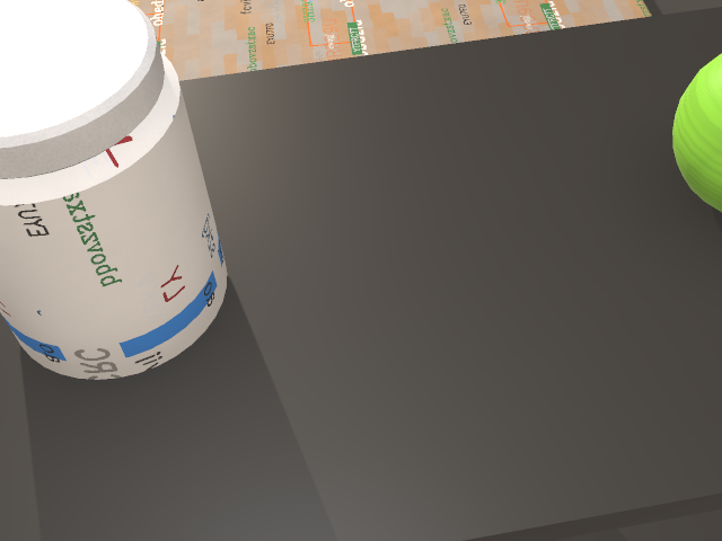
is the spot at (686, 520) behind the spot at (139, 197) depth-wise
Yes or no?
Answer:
Yes.
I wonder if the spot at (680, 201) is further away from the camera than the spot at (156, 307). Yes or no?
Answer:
Yes.
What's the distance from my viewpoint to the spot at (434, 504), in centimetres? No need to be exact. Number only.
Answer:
28
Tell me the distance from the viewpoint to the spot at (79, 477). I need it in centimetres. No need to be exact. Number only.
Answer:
29
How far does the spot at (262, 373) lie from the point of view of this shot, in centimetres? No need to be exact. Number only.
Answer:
31
